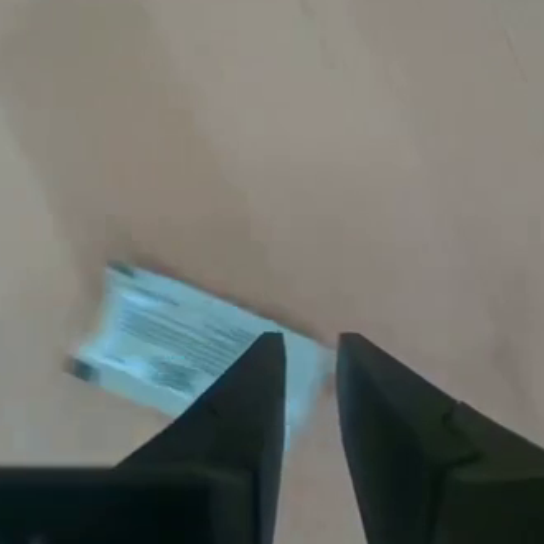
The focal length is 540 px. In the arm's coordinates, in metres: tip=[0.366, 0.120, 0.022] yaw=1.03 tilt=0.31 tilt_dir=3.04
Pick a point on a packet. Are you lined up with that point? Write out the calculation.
Packet: pixel (168, 348)
Where the gripper would land: (320, 339)
Offset right in the picture ≈ -0.039 m
Offset up in the picture ≈ -0.003 m
Picture right, in the arm's axes = (cos(yaw), sin(yaw)) = (cos(1.03), sin(1.03)) = (0.515, 0.857)
Picture up, in the arm's axes = (-sin(yaw), cos(yaw)) = (-0.857, 0.515)
Move = offset right × picture right + offset up × picture up = -0.039 × (0.515, 0.857) + (-0.003) × (-0.857, 0.515) = (-0.018, -0.035) m
Target = tip + move = (0.366, 0.120) + (-0.018, -0.035) = (0.348, 0.085) m
Length of the move = √((-0.018)² + (-0.035)²) = 0.039 m
Lined up (within 0.02 m)? 0.039 ≥ 0.02, so no
